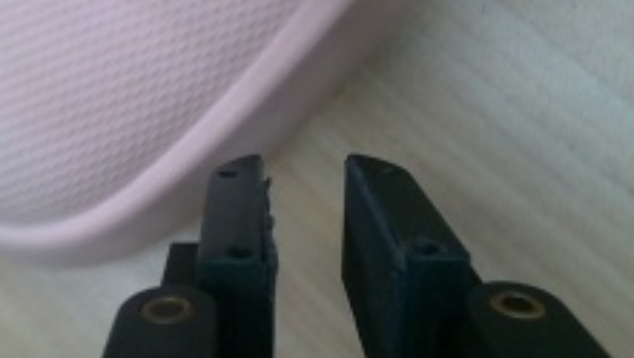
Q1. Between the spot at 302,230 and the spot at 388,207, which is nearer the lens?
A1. The spot at 388,207

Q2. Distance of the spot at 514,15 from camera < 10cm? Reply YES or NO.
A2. NO

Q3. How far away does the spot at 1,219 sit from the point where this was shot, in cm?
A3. 8.3cm

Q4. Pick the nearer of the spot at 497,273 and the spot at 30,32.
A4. The spot at 30,32

